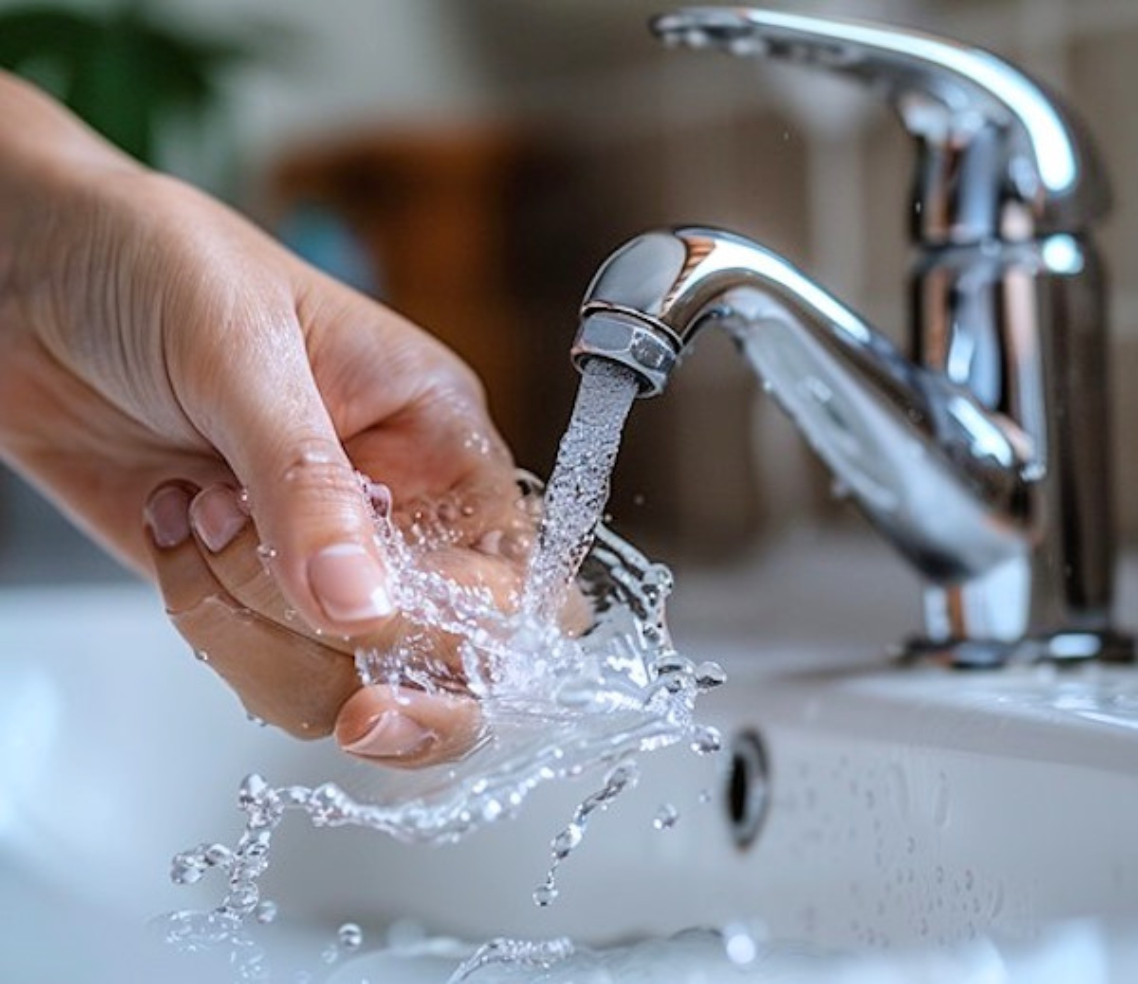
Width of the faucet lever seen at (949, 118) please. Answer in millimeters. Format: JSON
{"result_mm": 45}
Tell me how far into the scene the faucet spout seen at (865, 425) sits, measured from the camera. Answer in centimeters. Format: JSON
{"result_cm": 69.0}
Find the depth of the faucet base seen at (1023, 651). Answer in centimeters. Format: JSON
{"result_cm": 71.2}
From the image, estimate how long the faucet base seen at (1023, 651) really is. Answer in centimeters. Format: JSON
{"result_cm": 5.4}
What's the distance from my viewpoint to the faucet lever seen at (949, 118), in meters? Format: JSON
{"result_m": 0.701}
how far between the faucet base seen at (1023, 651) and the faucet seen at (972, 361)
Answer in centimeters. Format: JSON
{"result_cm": 6.8}
